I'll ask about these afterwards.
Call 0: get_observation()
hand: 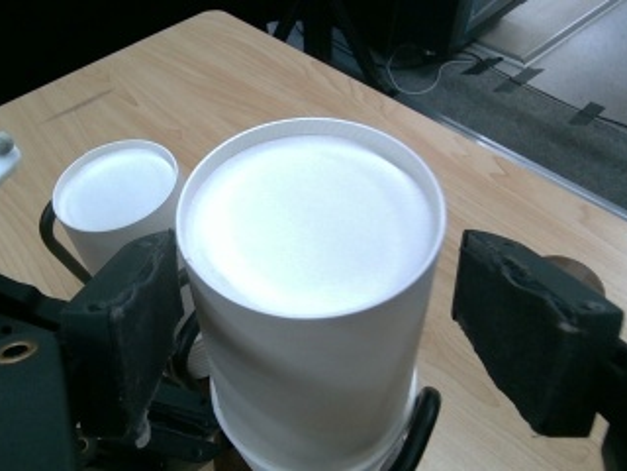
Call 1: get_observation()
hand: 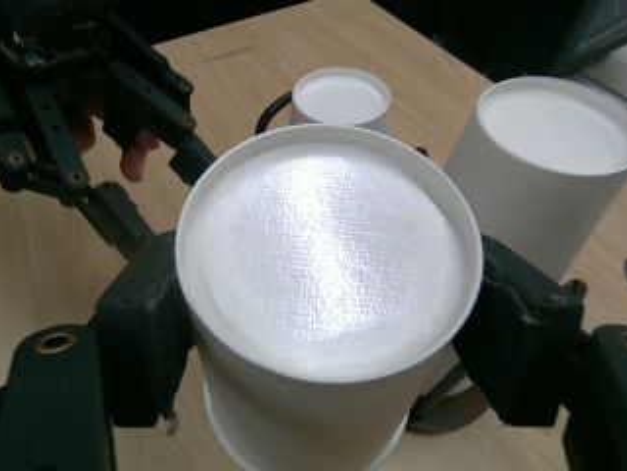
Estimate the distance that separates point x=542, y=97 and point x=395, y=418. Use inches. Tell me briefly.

Close to 5.9 inches.

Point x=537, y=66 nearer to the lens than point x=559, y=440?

no

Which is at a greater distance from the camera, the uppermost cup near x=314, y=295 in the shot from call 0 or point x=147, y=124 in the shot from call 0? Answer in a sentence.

It's point x=147, y=124 in the shot from call 0.

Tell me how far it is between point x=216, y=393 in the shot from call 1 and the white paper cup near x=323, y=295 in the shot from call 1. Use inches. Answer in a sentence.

My estimate is 1.3 inches.

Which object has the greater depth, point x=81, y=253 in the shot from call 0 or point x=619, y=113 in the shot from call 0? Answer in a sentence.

My answer is point x=619, y=113 in the shot from call 0.

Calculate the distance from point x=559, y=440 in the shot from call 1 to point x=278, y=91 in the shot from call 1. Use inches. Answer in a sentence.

It's about 16.4 inches.

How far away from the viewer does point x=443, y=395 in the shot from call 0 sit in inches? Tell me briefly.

About 10.5 inches.

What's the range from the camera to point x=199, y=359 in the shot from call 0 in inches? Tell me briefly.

Roughly 9.4 inches.

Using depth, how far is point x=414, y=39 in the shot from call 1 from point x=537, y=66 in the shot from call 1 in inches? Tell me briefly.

About 49.0 inches.

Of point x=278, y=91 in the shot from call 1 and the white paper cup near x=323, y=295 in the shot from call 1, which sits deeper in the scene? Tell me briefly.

Farther: point x=278, y=91 in the shot from call 1

